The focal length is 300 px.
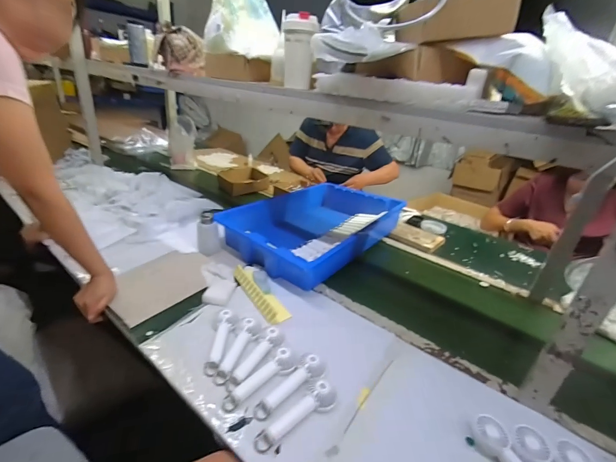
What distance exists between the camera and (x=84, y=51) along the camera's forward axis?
1416 millimetres

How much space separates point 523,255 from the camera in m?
1.18

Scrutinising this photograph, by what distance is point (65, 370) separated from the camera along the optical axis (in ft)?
3.55

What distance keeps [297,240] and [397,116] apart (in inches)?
22.68

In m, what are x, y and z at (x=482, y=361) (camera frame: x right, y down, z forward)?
(0.450, 0.337, 0.782)

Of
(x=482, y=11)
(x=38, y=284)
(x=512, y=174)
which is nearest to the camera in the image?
(x=482, y=11)

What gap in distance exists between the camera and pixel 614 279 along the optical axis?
0.45 m

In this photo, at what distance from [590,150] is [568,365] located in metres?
0.36

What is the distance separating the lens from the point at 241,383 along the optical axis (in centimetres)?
56.3

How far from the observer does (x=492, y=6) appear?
579mm

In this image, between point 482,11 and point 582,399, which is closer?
point 482,11

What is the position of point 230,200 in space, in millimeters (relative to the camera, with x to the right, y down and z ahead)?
(-395, -155, 1535)

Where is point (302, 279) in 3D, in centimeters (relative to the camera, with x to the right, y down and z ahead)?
(-1.7, 13.3, 82.7)

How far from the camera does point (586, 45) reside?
48.2cm

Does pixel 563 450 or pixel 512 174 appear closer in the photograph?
pixel 563 450

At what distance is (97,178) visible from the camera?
116.0 cm

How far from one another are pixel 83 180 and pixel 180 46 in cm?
66.0

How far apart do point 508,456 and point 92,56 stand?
2025 millimetres

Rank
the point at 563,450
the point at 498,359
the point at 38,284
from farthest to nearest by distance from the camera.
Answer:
1. the point at 38,284
2. the point at 498,359
3. the point at 563,450

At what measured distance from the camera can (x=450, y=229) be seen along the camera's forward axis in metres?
1.37

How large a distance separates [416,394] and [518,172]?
245.5 centimetres

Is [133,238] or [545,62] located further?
[133,238]

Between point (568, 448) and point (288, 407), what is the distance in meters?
0.46
